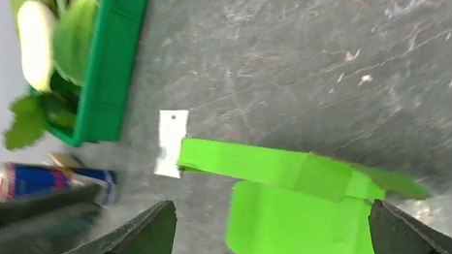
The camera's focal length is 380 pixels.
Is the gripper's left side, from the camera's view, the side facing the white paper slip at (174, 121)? Yes
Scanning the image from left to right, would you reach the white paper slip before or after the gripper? Before
